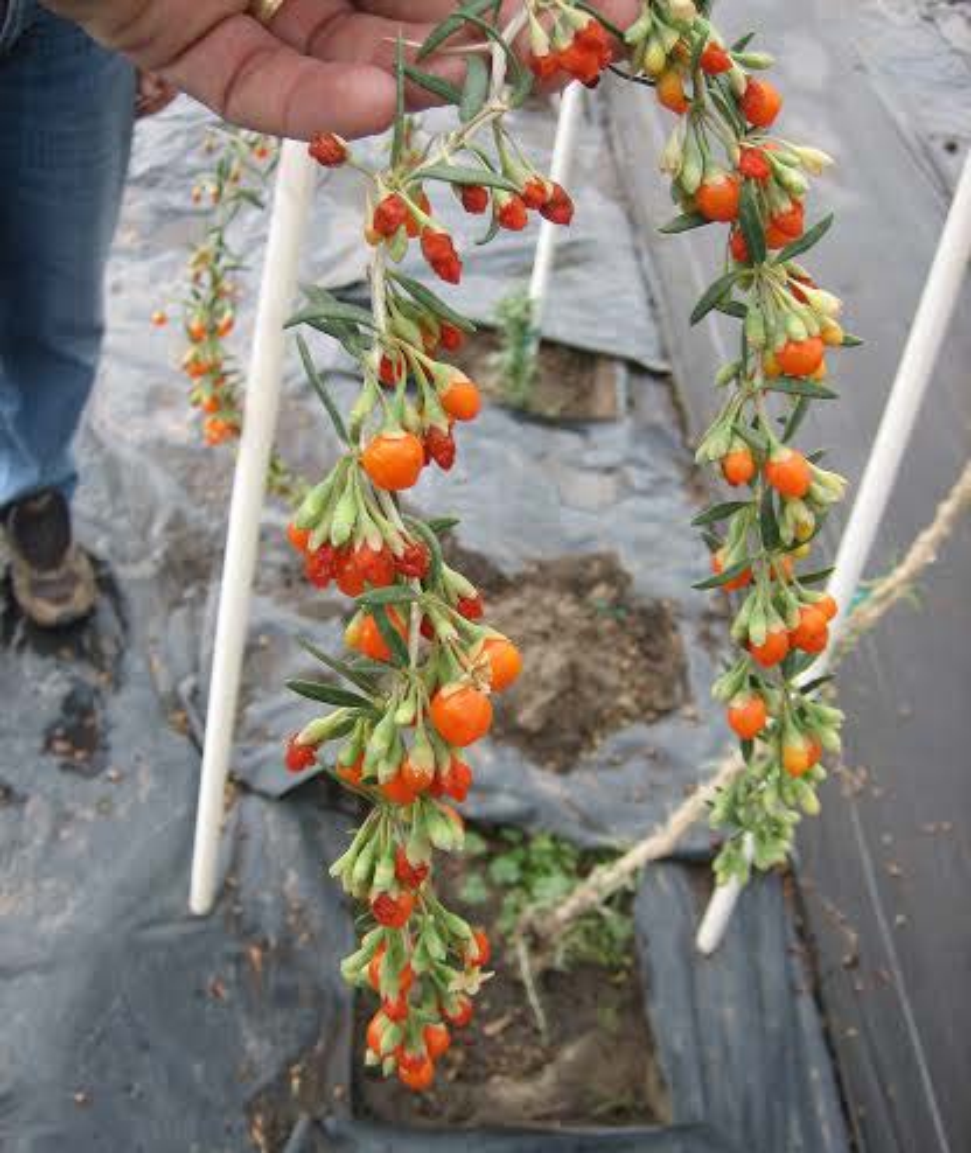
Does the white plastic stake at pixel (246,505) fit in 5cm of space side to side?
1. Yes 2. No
1
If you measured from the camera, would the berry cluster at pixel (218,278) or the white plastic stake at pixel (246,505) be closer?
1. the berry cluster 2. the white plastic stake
2
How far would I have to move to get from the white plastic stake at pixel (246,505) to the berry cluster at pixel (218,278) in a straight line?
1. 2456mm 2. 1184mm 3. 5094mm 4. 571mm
4
